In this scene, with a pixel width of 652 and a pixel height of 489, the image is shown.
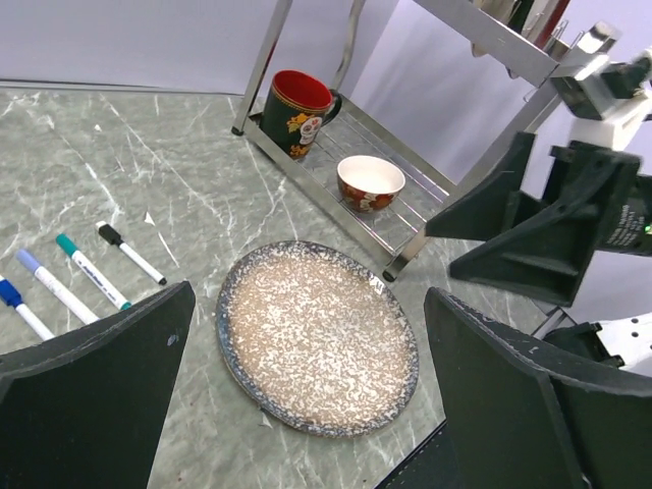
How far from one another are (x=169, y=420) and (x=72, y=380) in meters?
0.345

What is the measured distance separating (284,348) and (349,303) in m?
0.130

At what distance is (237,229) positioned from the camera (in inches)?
22.82

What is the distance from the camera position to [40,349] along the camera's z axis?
0.278 feet

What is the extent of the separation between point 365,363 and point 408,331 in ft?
0.288

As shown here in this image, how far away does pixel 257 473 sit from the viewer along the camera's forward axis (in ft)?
1.249

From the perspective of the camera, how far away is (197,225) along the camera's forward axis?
55.4cm

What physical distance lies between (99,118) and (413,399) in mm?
618

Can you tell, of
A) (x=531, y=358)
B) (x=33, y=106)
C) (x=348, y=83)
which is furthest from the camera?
(x=348, y=83)

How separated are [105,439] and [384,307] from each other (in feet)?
1.670

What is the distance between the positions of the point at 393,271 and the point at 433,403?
207mm

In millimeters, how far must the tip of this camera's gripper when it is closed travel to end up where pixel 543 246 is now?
189

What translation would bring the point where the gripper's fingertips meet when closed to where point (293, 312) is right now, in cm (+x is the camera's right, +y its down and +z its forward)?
(-3.4, 6.6, 36.4)

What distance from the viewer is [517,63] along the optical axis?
1.442 feet

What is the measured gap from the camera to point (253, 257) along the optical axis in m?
0.534

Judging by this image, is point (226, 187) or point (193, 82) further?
point (193, 82)

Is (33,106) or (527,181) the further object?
(527,181)

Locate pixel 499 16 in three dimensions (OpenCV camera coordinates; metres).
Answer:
(0.211, -0.278, 0.476)

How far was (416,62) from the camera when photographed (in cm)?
89.5

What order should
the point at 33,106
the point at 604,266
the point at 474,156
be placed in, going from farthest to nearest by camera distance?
the point at 474,156, the point at 604,266, the point at 33,106

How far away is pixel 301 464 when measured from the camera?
403mm

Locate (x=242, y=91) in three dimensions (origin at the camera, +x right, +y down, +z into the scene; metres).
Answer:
(-0.179, -0.342, 0.872)

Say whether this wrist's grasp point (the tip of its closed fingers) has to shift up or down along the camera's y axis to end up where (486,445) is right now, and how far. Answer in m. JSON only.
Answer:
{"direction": "down", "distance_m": 0.028}

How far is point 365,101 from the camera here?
40.07 inches

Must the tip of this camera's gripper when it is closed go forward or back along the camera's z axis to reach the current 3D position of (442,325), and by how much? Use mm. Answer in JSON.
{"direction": "back", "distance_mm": 23}

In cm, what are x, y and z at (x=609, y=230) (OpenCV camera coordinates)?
(17.6, -1.0, 24.4)

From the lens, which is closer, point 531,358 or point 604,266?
point 531,358
